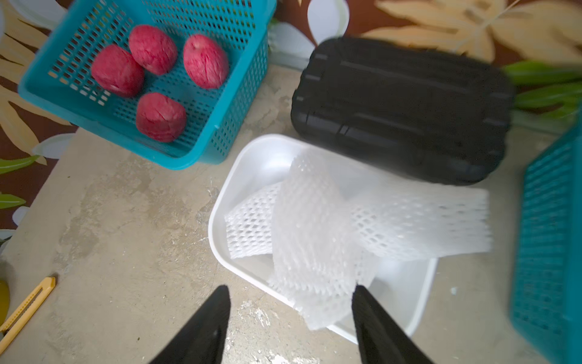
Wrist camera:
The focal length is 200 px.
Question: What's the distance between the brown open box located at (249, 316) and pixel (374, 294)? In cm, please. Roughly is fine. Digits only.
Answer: not in this picture

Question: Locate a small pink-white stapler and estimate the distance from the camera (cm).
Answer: not visible

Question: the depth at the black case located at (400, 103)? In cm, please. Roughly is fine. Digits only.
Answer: 24

